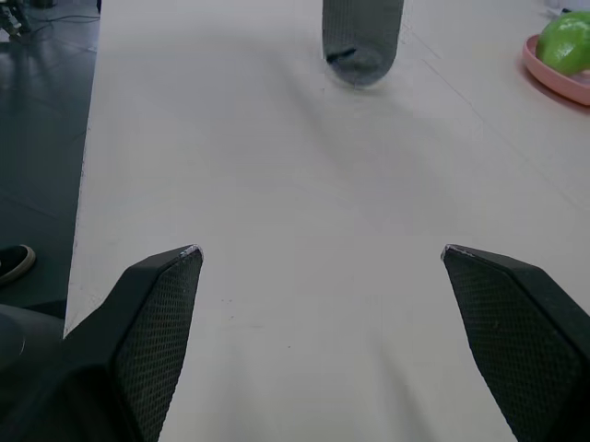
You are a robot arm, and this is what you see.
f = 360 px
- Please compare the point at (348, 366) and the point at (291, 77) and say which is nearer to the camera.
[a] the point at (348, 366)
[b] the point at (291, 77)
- a
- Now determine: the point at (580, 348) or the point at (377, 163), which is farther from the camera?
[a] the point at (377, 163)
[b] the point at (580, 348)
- a
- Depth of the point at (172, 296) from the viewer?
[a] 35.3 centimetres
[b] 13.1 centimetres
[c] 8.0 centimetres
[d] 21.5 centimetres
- c
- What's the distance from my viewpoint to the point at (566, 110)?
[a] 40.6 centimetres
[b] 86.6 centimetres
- a
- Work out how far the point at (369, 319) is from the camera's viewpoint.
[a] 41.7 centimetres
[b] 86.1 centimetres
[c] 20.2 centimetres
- c
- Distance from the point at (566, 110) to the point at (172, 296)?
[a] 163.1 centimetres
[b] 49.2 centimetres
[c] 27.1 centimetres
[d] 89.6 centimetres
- b
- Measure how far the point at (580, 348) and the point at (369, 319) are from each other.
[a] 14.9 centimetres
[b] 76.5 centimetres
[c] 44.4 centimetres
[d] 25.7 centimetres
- a
